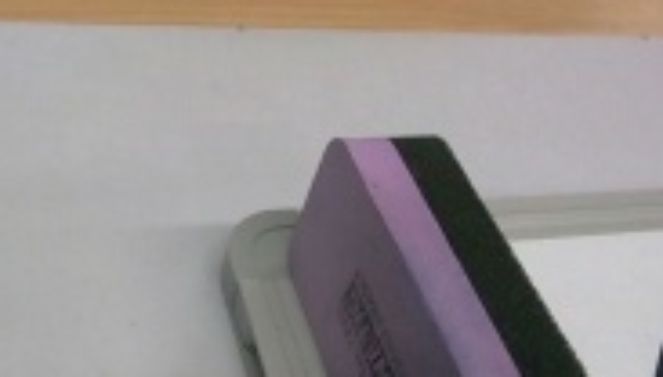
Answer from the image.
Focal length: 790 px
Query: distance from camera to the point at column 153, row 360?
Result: 19.8 cm
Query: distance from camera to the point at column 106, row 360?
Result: 19.4 cm
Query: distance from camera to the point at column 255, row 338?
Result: 19.9 cm
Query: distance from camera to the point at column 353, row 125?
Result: 29.1 cm
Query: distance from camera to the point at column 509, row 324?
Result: 15.9 cm
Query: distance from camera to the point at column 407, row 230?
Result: 17.1 cm
